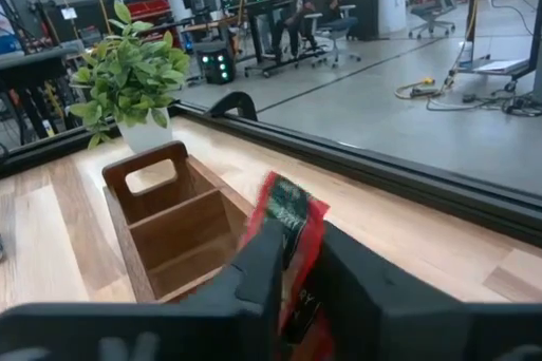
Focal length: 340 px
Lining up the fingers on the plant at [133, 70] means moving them 17.0 centimetres to the left and 2.7 centimetres up.
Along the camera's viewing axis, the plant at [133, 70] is 41.3 centimetres out.
